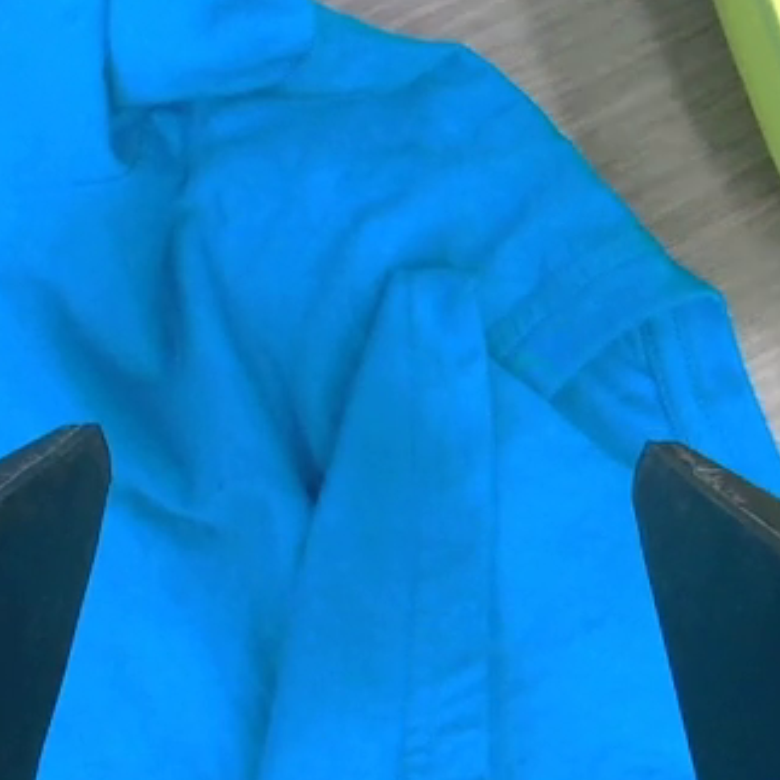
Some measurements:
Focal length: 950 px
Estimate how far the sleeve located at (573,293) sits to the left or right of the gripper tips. 5 cm to the right
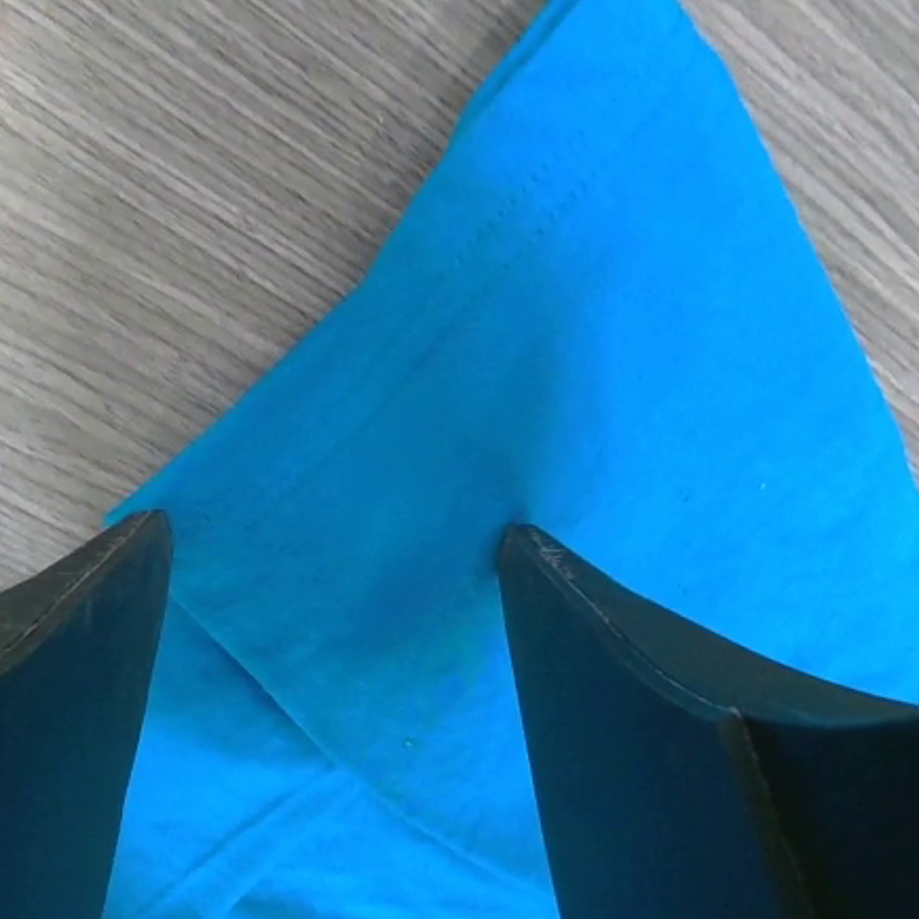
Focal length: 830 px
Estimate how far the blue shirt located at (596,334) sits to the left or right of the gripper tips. 5 cm to the right
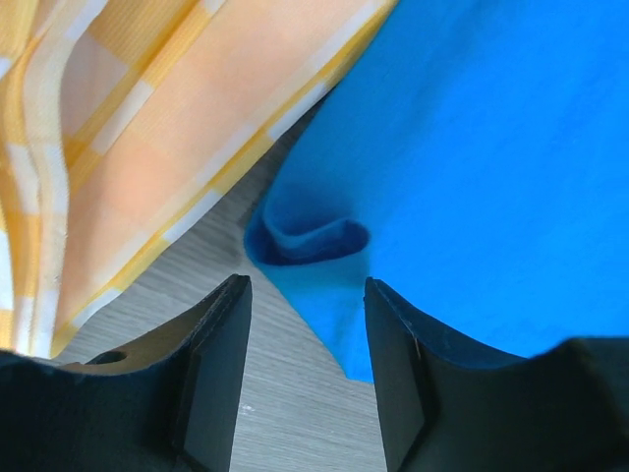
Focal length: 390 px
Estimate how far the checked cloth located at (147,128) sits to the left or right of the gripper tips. 5 cm to the left
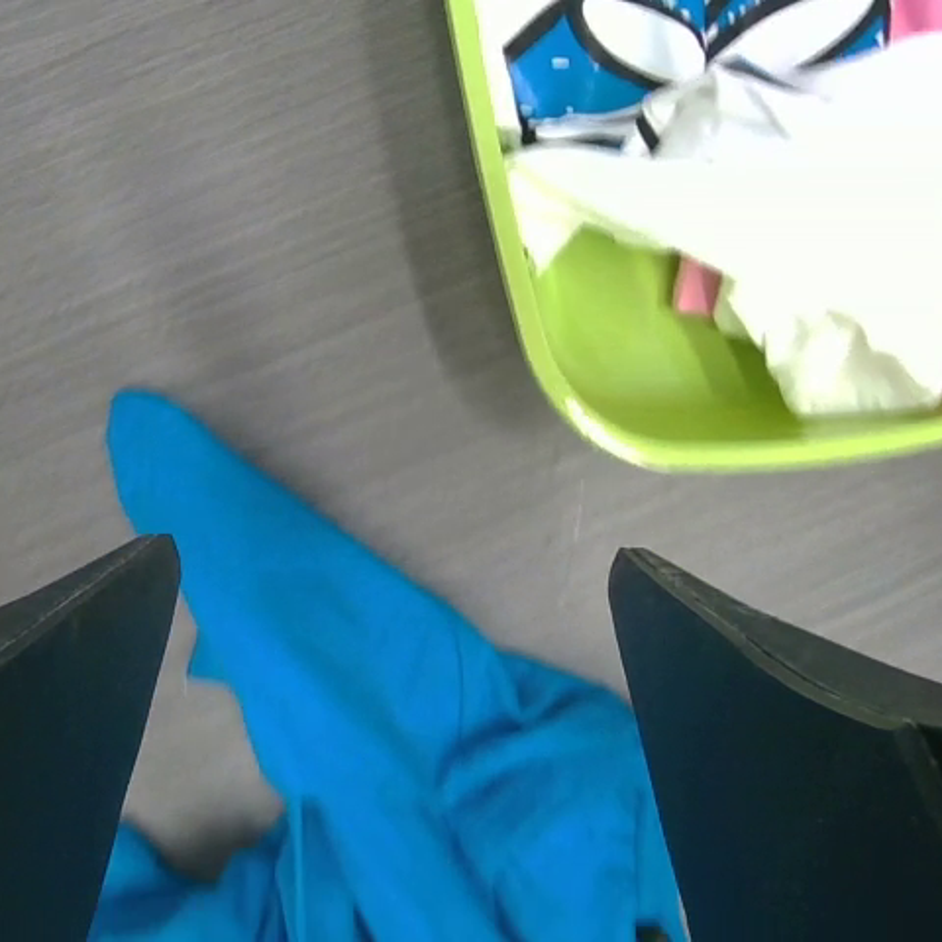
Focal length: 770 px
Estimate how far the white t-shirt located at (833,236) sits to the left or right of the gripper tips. 16 cm to the right
